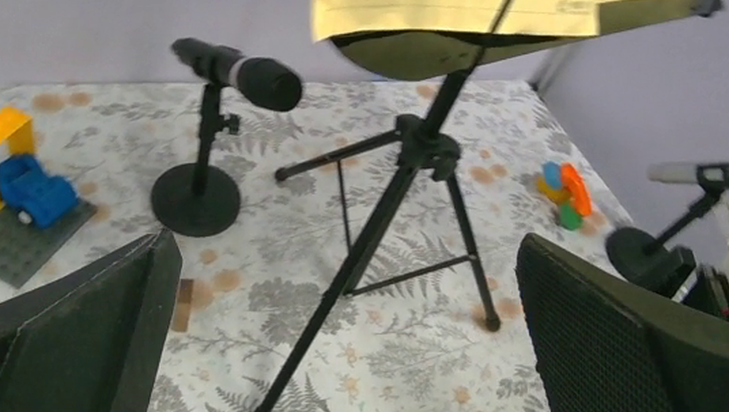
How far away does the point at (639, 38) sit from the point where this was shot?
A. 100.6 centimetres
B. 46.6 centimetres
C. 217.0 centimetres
A

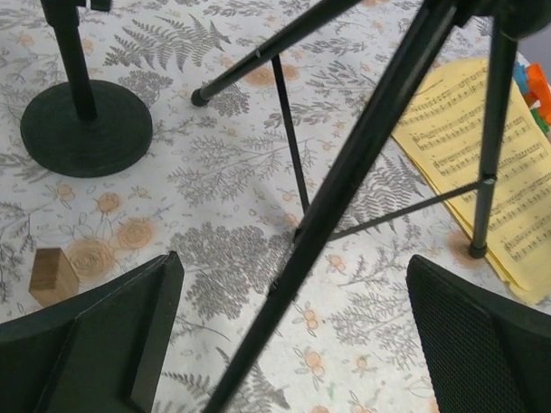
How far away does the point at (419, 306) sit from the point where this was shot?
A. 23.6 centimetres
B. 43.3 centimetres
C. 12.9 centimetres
C

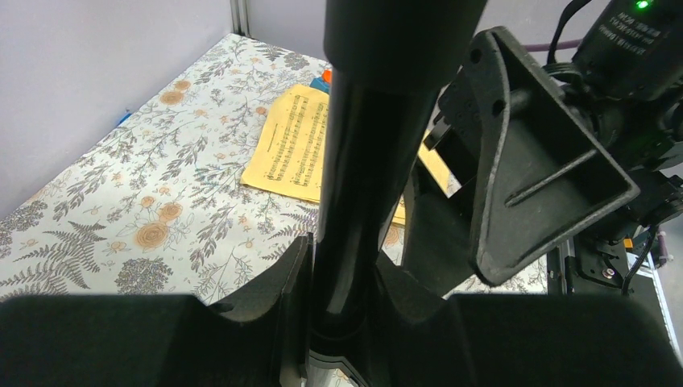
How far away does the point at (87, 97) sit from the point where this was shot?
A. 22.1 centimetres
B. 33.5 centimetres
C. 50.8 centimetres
C

